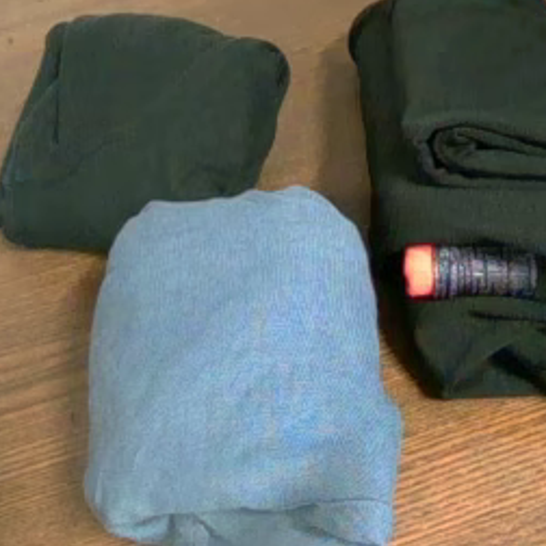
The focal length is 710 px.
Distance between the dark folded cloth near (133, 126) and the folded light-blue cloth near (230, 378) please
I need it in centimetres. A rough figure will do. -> 15 cm
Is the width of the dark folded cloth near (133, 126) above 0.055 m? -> yes
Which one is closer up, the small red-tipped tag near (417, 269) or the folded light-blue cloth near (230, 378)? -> the folded light-blue cloth
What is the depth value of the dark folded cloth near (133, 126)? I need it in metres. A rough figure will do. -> 0.30 m
